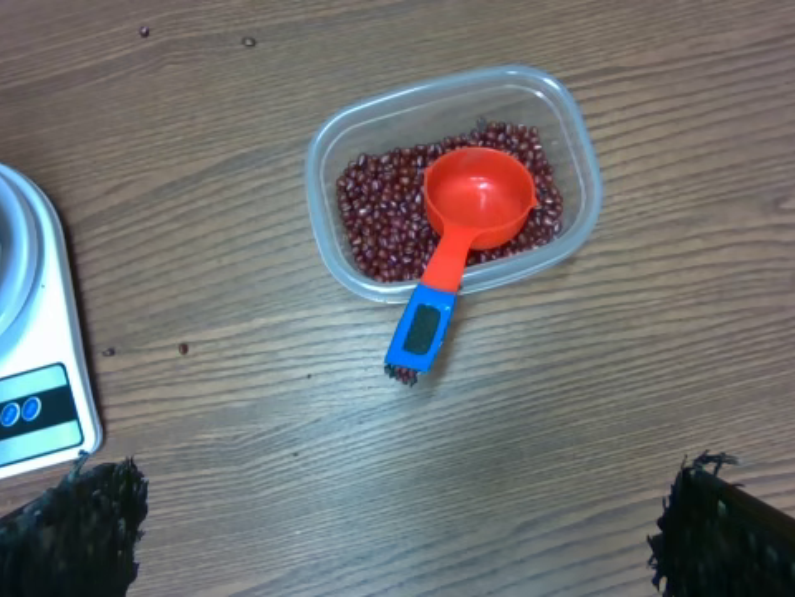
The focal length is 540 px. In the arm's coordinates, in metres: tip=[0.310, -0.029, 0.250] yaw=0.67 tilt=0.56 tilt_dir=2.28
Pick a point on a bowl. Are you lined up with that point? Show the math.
Bowl: at (431, 110)
Where the gripper would land: (421, 402)
Gap right in the picture ≈ 0.006 m
Gap up in the picture ≈ 0.174 m
Picture right, in the arm's axes = (cos(yaw), sin(yaw)) = (cos(0.67), sin(0.67)) = (0.784, 0.621)
Picture up, in the arm's axes = (-sin(yaw), cos(yaw)) = (-0.621, 0.784)
Move = gap right × picture right + gap up × picture up = 0.006 × (0.784, 0.621) + 0.174 × (-0.621, 0.784) = (-0.103, 0.140) m
Goal = tip + move = (0.310, -0.029) + (-0.103, 0.140) = (0.207, 0.111) m
Length of the move = √((-0.103)² + 0.140²) = 0.174 m
Lined up (within 0.02 m)? 0.174 ≥ 0.02, so no
